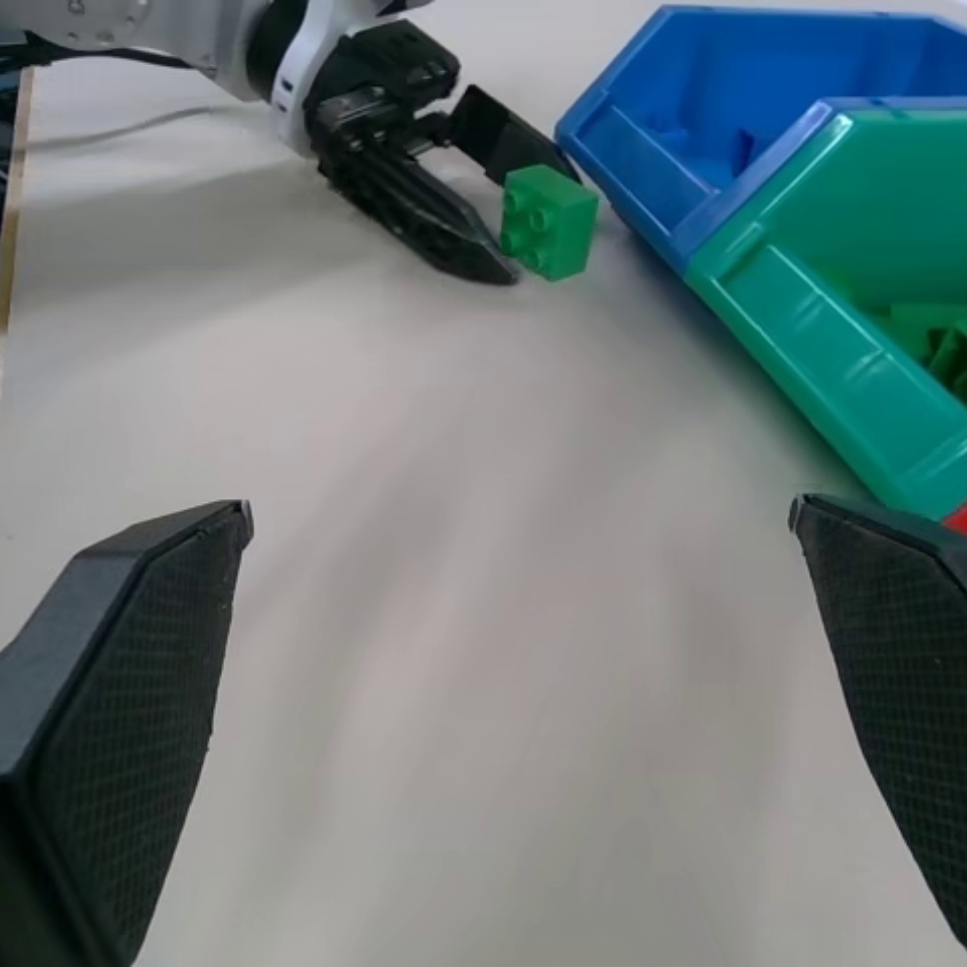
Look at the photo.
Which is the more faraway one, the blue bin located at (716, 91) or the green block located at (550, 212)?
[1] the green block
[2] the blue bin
2
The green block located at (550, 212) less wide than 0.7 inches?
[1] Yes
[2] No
2
